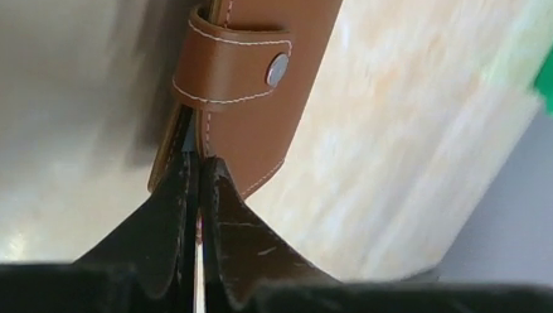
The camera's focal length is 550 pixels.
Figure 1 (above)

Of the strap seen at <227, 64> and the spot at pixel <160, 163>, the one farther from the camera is the spot at pixel <160, 163>.
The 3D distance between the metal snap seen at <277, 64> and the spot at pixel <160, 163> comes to four centimetres.
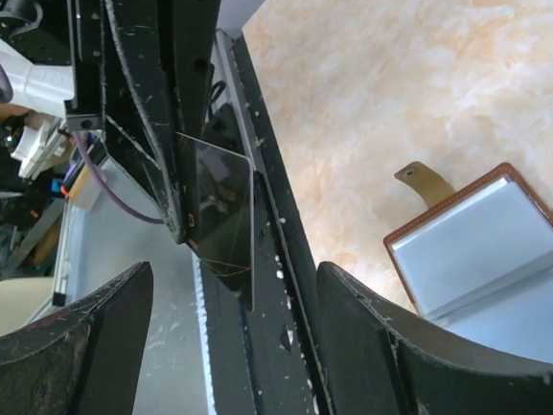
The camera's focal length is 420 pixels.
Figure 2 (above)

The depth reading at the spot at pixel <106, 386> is nine centimetres.
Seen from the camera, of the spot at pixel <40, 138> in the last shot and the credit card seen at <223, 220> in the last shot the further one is the spot at pixel <40, 138> in the last shot.
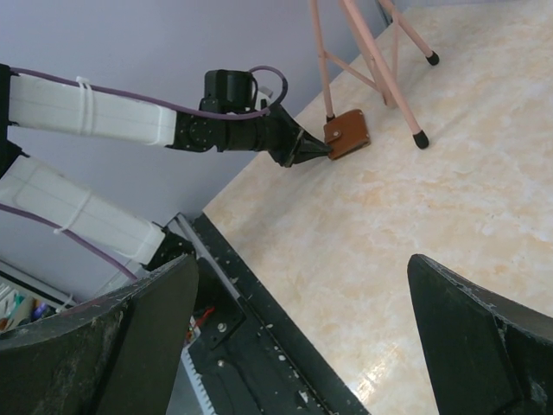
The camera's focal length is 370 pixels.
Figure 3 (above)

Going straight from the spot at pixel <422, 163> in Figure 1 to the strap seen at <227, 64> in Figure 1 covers thirty-four centimetres.
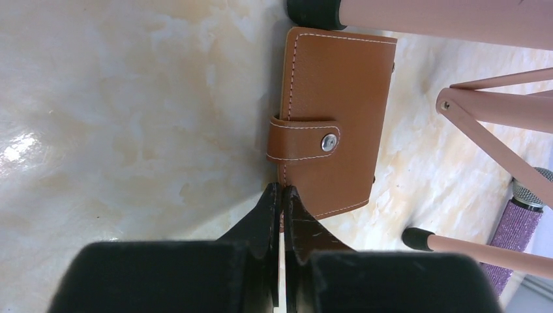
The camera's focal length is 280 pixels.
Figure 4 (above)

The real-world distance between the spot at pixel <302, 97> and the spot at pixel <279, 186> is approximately four centimetres.
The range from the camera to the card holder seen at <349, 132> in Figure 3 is sixty-eight centimetres.
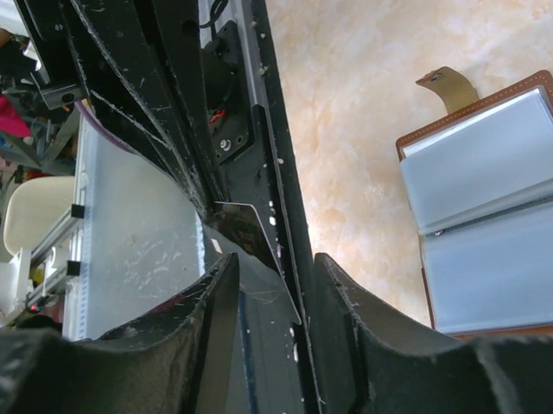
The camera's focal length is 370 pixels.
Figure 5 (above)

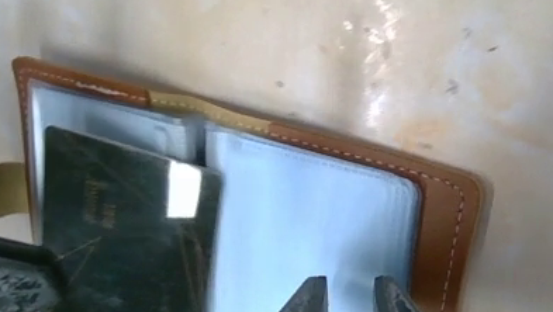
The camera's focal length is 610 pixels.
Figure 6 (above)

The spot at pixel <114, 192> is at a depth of eighteen centimetres.
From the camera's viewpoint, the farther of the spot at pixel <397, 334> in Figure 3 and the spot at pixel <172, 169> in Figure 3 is the spot at pixel <172, 169> in Figure 3.
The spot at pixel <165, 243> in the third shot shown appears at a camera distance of fifty-three centimetres.
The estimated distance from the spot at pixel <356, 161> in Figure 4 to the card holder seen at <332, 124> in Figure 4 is four centimetres.
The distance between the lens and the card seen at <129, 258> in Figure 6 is nineteen centimetres.
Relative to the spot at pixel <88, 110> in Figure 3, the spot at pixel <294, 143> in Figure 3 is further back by seventeen centimetres.
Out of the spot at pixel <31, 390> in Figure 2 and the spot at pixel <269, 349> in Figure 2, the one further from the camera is the spot at pixel <269, 349> in Figure 2.
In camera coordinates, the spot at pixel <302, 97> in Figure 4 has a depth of thirteen centimetres.
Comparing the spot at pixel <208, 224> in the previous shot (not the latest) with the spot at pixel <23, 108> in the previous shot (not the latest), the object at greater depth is the spot at pixel <23, 108> in the previous shot (not the latest).
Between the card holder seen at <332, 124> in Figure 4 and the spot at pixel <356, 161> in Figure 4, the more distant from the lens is the spot at pixel <356, 161> in Figure 4.
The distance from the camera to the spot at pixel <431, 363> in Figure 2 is seven centimetres.
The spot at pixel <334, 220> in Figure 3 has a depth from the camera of fifty-eight centimetres.
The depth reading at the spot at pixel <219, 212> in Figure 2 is seventeen centimetres.
